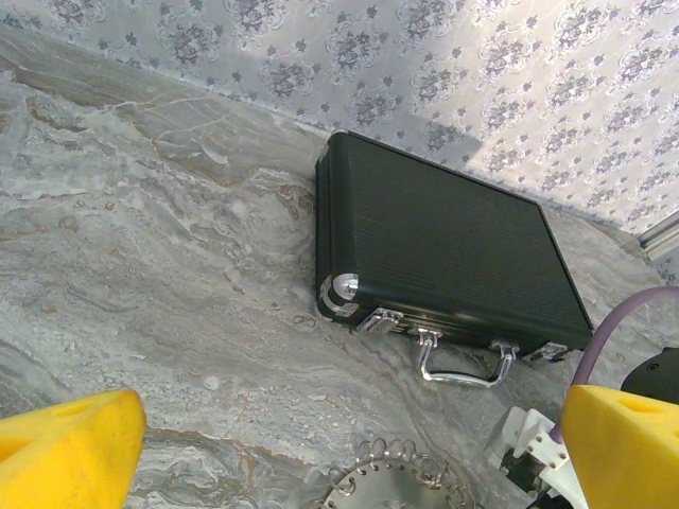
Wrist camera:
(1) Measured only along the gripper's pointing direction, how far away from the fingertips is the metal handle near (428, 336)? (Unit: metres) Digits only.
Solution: 0.239
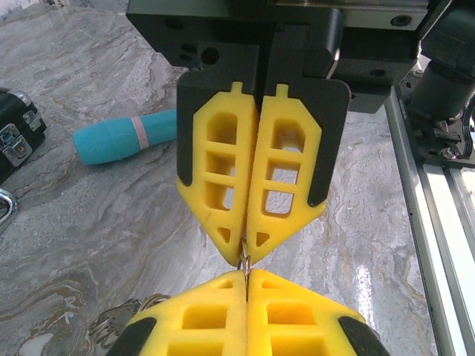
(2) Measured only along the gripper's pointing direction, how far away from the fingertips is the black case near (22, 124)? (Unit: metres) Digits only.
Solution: 0.228
